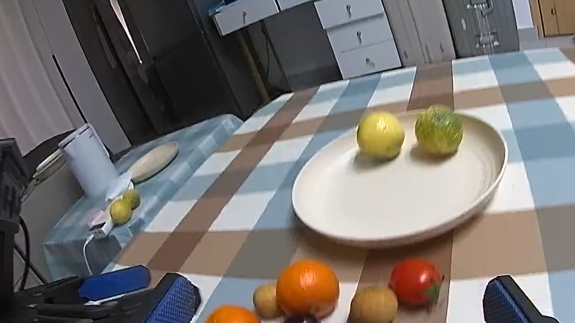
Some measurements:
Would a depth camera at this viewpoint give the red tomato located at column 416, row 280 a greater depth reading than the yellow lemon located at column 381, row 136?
No
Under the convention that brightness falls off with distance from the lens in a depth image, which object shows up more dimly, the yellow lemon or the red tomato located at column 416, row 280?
The yellow lemon
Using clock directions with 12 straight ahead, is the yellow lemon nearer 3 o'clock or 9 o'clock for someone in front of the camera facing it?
9 o'clock
